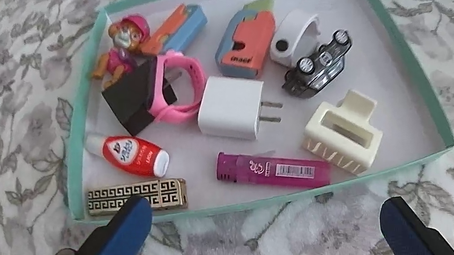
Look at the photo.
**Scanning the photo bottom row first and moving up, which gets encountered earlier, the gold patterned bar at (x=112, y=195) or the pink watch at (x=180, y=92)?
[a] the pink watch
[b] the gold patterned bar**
b

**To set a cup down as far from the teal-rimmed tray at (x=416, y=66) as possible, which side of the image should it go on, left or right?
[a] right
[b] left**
b

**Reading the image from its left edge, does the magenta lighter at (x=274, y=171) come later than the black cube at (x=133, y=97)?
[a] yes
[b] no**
a

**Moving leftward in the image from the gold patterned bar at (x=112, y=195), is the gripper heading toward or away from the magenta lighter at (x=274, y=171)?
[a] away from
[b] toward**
a

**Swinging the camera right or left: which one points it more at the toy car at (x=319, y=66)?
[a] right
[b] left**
a

